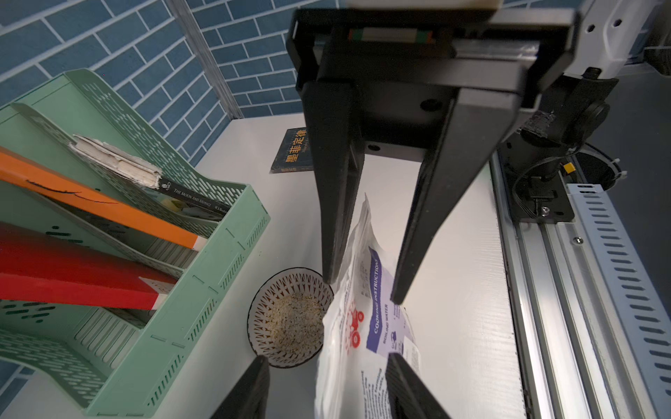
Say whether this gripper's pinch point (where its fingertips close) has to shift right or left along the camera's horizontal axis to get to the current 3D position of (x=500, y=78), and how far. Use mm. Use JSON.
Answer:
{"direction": "right", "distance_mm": 53}

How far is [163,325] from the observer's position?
29.8cm

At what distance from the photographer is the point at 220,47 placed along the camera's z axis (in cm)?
62.9

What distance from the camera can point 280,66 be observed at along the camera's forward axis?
2.105 feet

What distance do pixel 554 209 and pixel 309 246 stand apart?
36.3cm

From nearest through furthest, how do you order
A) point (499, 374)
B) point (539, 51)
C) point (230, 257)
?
1. point (539, 51)
2. point (499, 374)
3. point (230, 257)

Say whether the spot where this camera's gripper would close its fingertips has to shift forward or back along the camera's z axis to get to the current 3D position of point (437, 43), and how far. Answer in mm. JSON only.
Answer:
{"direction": "back", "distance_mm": 18}

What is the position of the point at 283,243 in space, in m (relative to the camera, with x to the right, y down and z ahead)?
(-0.078, 0.032, 0.416)

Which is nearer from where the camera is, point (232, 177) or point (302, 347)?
point (302, 347)

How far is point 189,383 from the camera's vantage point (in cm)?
31.8

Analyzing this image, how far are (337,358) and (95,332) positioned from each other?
0.502 metres

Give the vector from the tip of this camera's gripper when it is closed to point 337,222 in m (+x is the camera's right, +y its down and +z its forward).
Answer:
(0.004, -0.051, 0.013)

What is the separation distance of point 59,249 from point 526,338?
1.894ft

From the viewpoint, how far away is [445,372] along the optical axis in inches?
10.40

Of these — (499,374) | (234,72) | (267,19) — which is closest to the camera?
(499,374)

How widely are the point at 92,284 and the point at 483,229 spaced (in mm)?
487

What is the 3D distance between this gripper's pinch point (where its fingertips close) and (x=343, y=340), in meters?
0.015

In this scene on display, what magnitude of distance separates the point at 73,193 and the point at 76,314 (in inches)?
12.41

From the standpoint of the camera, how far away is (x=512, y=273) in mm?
307

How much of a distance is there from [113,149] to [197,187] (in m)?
0.145

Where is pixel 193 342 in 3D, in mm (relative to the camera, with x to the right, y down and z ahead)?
(-197, 160, 343)

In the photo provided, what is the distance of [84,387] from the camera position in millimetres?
288

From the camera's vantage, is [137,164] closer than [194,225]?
Yes

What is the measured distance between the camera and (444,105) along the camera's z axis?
8.6cm

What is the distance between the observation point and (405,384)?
2.86 inches

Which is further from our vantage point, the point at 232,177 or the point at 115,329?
the point at 232,177

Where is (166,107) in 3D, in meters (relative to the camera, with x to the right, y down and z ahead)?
(-0.400, -0.272, 0.582)
